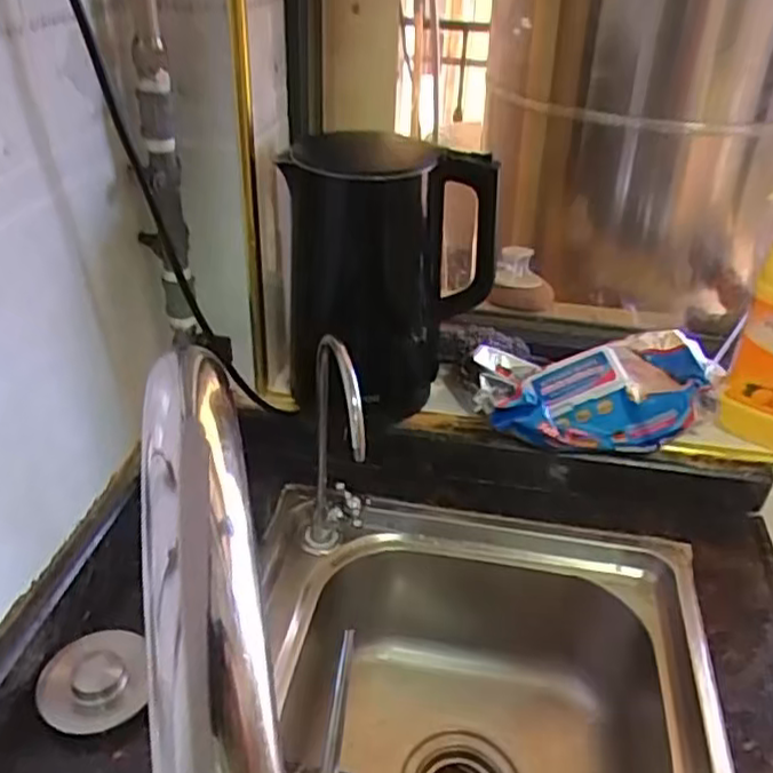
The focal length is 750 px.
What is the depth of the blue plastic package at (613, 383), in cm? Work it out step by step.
Opposite edges: (474, 399), (721, 377)
Physical span ≈ 26.1 cm
Apparent span = √((721 - 474)² + (399 - 377)²) = 248 px
Distance = focal length × physical span / apparent span = 750 × 26.1 / 248 = 78.9 cm
